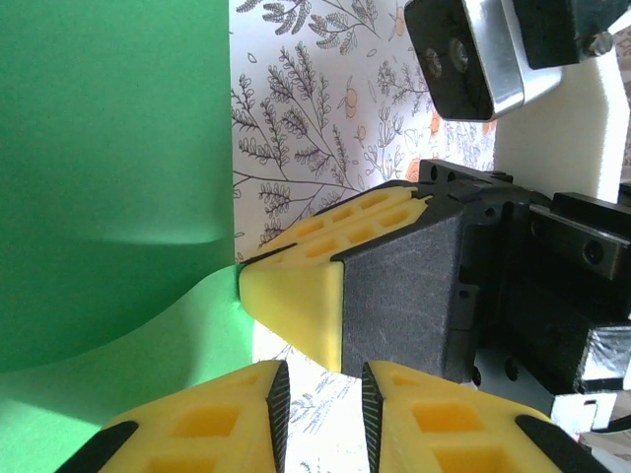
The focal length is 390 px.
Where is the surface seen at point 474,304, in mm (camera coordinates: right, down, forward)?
(47, 20, 115)

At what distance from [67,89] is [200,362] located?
0.088 meters

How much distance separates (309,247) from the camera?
119 mm

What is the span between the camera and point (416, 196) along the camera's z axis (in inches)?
4.92

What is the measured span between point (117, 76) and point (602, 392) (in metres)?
0.144

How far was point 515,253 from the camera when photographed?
11.2cm

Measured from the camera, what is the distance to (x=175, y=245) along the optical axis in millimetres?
116

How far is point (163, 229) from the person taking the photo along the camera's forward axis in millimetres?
112

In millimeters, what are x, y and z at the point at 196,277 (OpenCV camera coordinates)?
(-40, 13, 125)

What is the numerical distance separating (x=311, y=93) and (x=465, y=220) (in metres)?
0.089

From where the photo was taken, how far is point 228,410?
0.229ft

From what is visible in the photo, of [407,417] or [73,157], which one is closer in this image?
[407,417]

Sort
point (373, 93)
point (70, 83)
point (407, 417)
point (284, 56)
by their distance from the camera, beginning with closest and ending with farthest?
point (407, 417), point (70, 83), point (284, 56), point (373, 93)

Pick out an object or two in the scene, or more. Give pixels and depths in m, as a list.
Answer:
- paper (109,149): 0.095 m

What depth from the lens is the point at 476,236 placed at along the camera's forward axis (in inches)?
4.48

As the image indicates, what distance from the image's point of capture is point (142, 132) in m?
0.102

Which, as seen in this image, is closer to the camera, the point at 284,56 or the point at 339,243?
the point at 339,243
